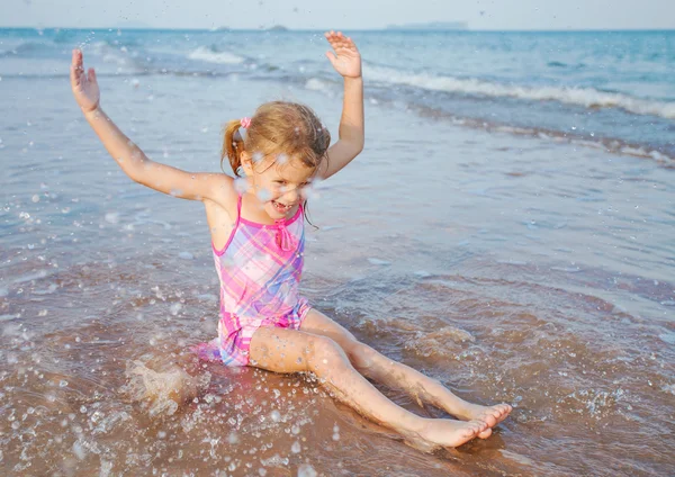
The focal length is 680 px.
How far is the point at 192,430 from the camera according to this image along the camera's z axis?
2.49m

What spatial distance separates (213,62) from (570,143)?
14.8 metres

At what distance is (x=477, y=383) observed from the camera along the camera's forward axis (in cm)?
289

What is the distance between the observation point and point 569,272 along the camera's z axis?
13.6 ft

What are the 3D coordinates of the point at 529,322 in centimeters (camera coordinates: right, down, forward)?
(96, 42, 344)

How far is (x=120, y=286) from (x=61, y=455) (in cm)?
165

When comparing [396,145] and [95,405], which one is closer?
[95,405]

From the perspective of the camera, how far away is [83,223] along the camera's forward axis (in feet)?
15.8

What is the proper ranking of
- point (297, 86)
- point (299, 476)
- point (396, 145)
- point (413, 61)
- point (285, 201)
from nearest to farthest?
point (299, 476) < point (285, 201) < point (396, 145) < point (297, 86) < point (413, 61)

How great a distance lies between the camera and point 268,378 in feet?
9.67

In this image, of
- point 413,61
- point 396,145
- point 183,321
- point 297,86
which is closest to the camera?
point 183,321

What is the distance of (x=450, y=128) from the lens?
9.31 metres

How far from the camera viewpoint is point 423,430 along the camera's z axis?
2461mm

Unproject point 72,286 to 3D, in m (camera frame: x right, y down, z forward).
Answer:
(-1.47, 0.27, 3.80)

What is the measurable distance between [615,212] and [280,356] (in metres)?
3.48

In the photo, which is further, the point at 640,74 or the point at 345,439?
the point at 640,74

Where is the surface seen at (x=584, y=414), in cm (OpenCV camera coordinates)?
(95, 68, 264)

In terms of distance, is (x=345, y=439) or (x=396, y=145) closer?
(x=345, y=439)

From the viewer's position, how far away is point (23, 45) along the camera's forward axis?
25062 mm

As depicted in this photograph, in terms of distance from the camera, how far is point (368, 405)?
258 cm

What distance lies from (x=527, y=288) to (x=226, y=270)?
179 cm

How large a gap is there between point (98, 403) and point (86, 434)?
247 millimetres

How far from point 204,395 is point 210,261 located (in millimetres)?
1645
